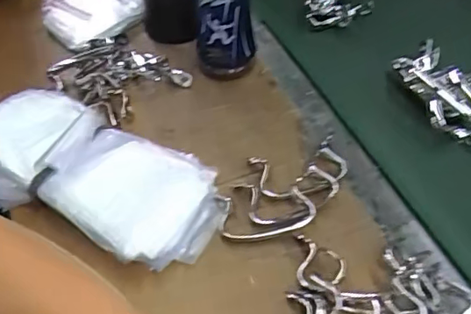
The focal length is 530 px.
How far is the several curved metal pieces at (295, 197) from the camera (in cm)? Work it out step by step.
Opposite edges: (225, 204), (347, 170)
Real span ≈ 12.0 cm
Span in the image = sqrt((347 - 225)^2 + (204 - 170)^2) = 127 px
Distance = focal length * real span / span in the image = 530 * 12.0 / 127 = 50.1 cm
